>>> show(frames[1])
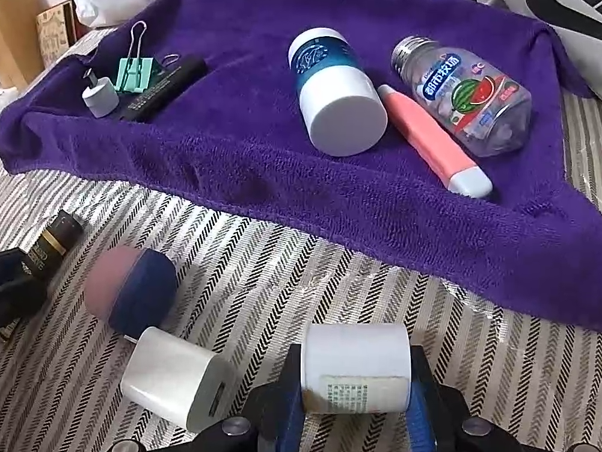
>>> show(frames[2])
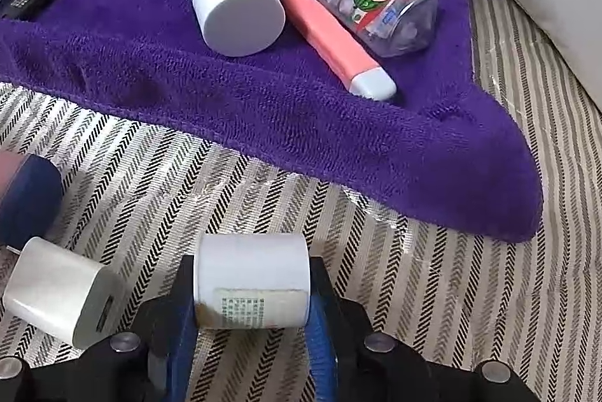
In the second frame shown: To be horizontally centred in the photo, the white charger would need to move right.
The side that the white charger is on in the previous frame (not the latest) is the left.
